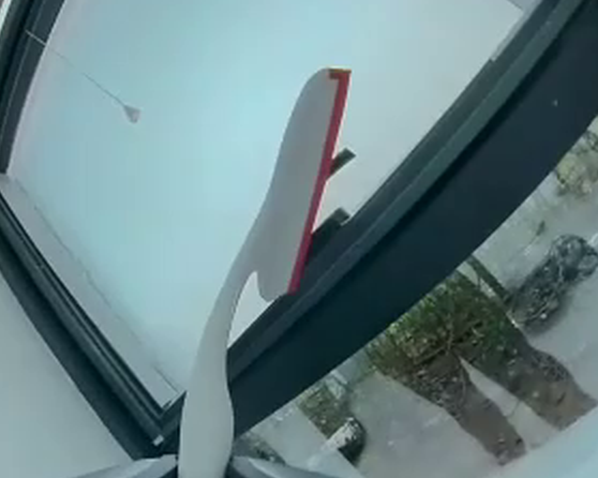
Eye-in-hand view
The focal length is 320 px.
Measured from the camera, the spot at pixel (410, 73) is 37.6 centimeters away.
The z-distance from the camera to the spot at pixel (33, 26) is 46.8 centimeters.
Judging by eye, the spot at pixel (397, 208) is 32.4 centimeters from the camera.
Looking at the spot at pixel (110, 46) and the spot at pixel (275, 348), what sits nearer the lens is the spot at pixel (275, 348).
The spot at pixel (363, 159) appears at a camera distance of 39.6 centimeters.
Looking through the camera, the spot at pixel (425, 228) is about 32.4 centimeters away.
